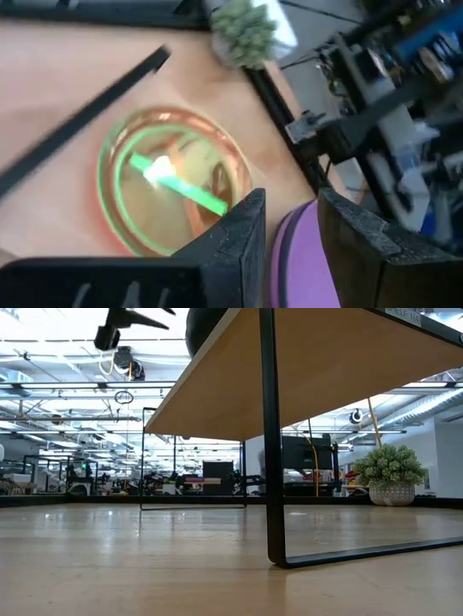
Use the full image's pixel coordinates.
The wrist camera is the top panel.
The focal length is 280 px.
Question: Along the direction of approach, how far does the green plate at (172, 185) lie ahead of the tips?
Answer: Approximately 5.0 inches.

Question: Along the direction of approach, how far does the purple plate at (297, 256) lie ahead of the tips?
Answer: Approximately 4.9 inches.

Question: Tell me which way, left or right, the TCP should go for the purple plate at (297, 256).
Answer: Right, that's it.

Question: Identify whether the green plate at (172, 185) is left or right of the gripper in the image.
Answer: left

